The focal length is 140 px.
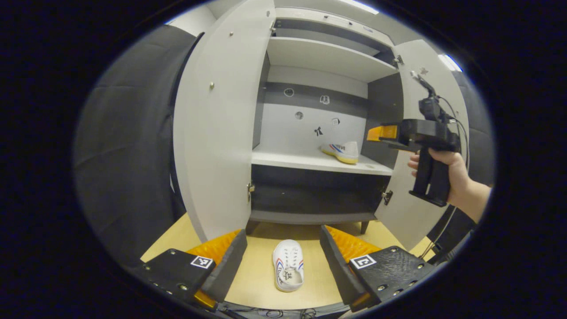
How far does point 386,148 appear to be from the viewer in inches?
17.67

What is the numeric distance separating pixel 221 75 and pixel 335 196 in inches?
25.37

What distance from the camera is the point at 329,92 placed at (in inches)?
22.03

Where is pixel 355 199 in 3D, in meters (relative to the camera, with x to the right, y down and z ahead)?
(0.334, 0.201, 0.568)

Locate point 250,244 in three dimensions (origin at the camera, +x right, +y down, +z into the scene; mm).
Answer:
(-129, 370, 450)

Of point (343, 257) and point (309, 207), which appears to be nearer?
point (343, 257)

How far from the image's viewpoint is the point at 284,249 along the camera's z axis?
401 mm

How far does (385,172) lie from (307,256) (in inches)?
16.88

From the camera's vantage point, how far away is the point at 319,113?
59.2cm

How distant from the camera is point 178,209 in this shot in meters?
0.778

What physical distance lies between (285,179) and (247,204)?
31.9 cm

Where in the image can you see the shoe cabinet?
(328, 57)

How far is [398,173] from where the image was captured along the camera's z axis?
367mm

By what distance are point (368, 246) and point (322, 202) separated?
0.488 m

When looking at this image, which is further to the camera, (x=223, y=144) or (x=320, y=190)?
(x=320, y=190)

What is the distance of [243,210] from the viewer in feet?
1.135

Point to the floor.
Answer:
(288, 271)

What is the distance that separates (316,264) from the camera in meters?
0.342

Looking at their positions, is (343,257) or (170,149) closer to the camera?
(343,257)
